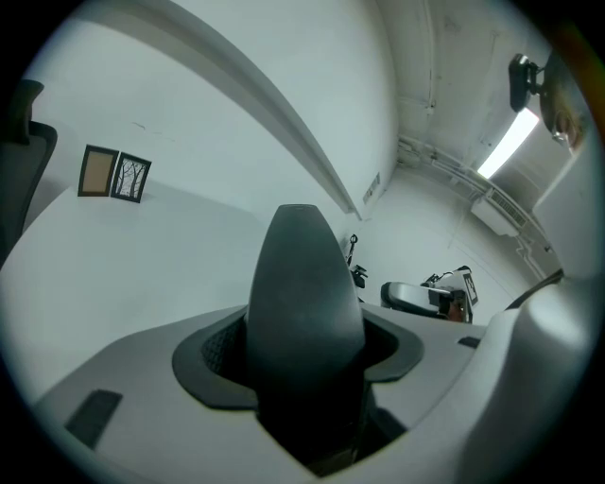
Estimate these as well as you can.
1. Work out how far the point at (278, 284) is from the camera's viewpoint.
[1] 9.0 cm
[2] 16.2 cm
1
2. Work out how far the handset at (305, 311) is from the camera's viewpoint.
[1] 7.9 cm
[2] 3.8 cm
1
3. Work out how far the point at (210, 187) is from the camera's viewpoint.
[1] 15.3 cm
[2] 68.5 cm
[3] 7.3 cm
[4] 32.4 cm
2
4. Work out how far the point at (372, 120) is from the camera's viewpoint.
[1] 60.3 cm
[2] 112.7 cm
2
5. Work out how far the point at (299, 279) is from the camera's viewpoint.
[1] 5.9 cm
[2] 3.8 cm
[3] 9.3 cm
3
